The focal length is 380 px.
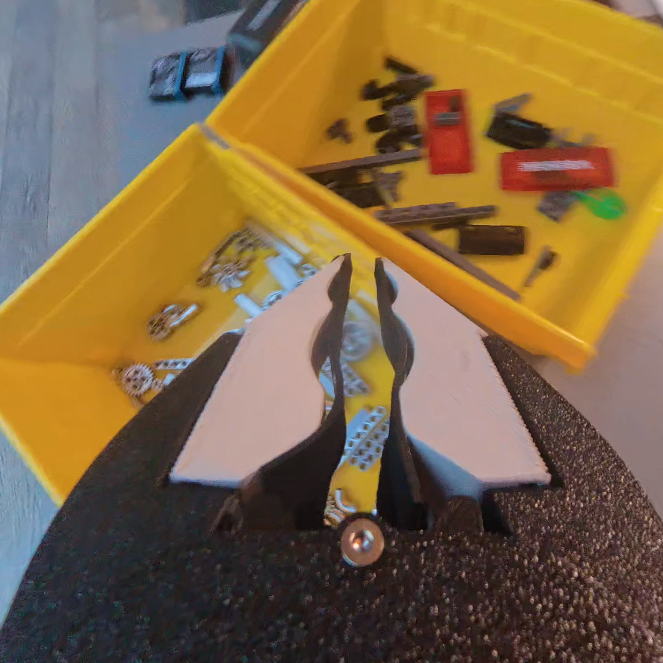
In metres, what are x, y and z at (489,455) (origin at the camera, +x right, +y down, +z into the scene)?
(0.029, 0.022, 0.067)

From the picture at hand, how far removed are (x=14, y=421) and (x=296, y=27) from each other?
0.316 m

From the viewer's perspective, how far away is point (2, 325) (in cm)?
26.1

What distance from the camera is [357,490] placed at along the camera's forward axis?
28.2 cm

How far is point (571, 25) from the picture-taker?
231mm

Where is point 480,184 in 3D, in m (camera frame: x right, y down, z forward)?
(0.134, -0.131, 0.311)

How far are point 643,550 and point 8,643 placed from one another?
8.4cm

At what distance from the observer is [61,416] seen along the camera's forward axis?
0.268 meters

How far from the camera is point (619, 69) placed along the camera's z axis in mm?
233

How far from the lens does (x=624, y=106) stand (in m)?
0.250

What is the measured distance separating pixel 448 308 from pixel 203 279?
27.7cm

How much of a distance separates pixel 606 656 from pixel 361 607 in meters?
0.028

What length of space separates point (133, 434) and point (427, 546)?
0.186 feet

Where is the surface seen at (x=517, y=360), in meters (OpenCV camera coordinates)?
(0.045, 0.006, 0.086)

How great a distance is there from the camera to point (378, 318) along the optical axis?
0.981 feet

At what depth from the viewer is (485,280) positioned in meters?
0.289

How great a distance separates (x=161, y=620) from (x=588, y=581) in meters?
0.053

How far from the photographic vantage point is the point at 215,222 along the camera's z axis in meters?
0.326
